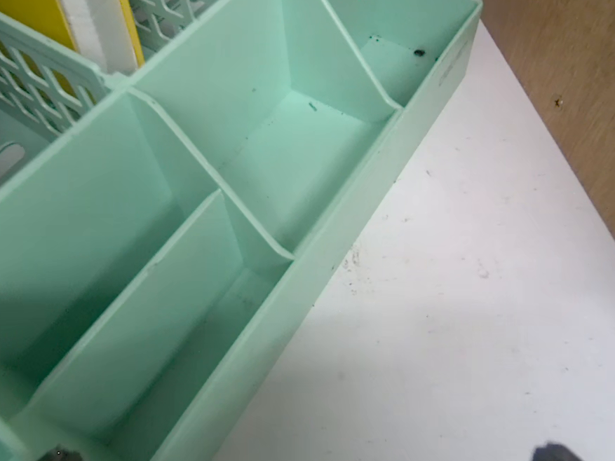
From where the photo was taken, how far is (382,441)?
173 mm

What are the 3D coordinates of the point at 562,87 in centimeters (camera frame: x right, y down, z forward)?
(12.0, -6.3, 21.8)

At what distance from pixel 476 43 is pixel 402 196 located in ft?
0.379

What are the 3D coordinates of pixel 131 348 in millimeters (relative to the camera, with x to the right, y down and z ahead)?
(-55, 34, 151)

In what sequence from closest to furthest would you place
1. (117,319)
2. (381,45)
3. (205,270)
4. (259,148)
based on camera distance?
(117,319) < (205,270) < (259,148) < (381,45)

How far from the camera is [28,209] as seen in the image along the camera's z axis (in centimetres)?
13.4

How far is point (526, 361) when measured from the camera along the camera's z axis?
18.3 centimetres

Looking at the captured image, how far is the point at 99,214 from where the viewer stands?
6.17 inches

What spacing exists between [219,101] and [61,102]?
68 mm

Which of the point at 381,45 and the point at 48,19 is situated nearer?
the point at 48,19

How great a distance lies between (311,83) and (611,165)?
133mm

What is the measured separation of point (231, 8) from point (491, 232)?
14.1cm

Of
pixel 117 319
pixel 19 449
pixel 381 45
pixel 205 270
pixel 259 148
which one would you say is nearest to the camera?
pixel 19 449

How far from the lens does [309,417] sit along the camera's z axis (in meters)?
0.179

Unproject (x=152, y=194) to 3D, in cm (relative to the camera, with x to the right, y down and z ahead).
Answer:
(-5.7, -1.3, 17.3)

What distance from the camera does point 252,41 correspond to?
18.8 cm

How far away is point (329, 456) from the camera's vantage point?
6.78 inches

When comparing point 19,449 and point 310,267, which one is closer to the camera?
point 19,449

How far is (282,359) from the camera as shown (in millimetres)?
190

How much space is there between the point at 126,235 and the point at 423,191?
5.30 inches

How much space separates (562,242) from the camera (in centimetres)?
20.7

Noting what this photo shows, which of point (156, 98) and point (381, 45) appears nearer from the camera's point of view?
point (156, 98)

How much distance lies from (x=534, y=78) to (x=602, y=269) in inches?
3.84
